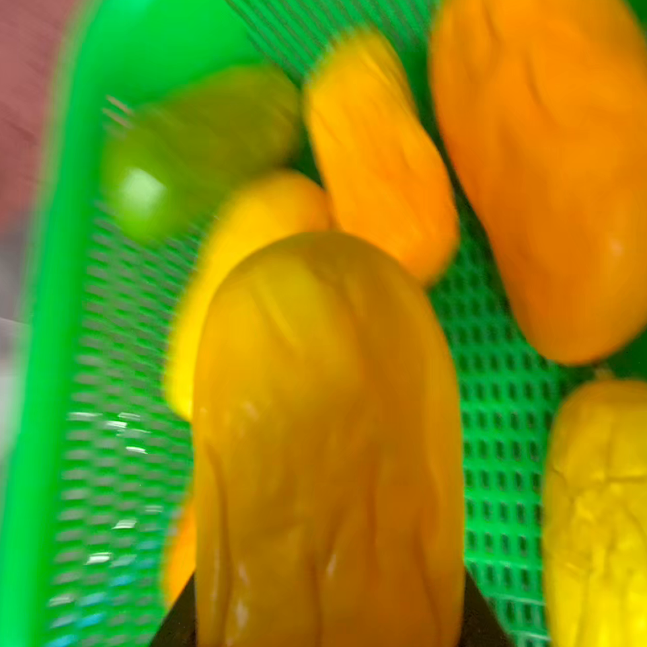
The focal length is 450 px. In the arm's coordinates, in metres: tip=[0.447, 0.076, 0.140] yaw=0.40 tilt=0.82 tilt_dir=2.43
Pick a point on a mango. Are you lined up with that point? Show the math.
Mango: at (326, 472)
Spot straight below the gripper: (330, 578)
Gap right in the picture ≈ 0.012 m
Gap up in the picture ≈ 0.022 m
Picture right, in the arm's axes = (cos(yaw), sin(yaw)) = (cos(0.40), sin(0.40)) = (0.921, 0.389)
Picture up, in the arm's axes = (-sin(yaw), cos(yaw)) = (-0.389, 0.921)
Move = gap right × picture right + gap up × picture up = 0.012 × (0.921, 0.389) + 0.022 × (-0.389, 0.921) = (0.002, 0.025) m
Target = tip + move = (0.447, 0.076) + (0.002, 0.025) = (0.449, 0.101) m
Distance to move = √(0.002² + 0.025²) = 0.025 m
Lined up (within 0.02 m)? 0.025 ≥ 0.02, so no
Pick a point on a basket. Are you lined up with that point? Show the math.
Basket: at (32, 418)
Spot straight below the gripper: (330, 578)
Gap right in the picture ≈ -0.141 m
Gap up in the picture ≈ 0.035 m
Picture right, in the arm's axes = (cos(yaw), sin(yaw)) = (cos(0.40), sin(0.40)) = (0.921, 0.389)
Picture up, in the arm's axes = (-sin(yaw), cos(yaw)) = (-0.389, 0.921)
Move = gap right × picture right + gap up × picture up = -0.141 × (0.921, 0.389) + 0.035 × (-0.389, 0.921) = (-0.143, -0.023) m
Target = tip + move = (0.447, 0.076) + (-0.143, -0.023) = (0.304, 0.053) m
Distance to move = √((-0.143)² + (-0.023)²) = 0.145 m
Lined up (within 0.02 m)? 0.145 ≥ 0.02, so no
